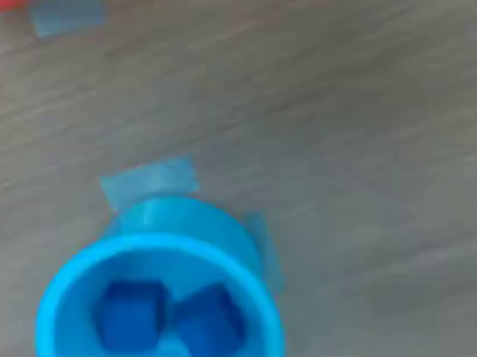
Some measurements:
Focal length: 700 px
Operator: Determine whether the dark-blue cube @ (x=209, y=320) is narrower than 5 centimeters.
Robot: Yes
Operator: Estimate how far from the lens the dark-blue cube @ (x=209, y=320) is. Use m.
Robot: Roughly 0.322 meters from the viewpoint.
